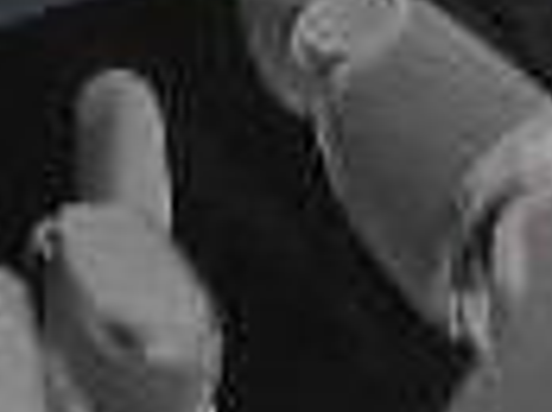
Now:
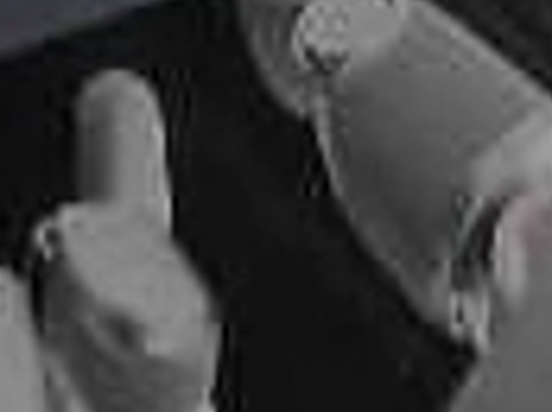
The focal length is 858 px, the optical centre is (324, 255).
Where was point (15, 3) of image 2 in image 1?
out of view
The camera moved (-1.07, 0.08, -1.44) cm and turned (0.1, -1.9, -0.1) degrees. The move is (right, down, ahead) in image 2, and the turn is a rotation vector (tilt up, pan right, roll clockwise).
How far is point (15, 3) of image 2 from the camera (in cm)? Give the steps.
Same point in image 1: out of view, so can't triangulate
Depth by eye ~ 34.7 cm
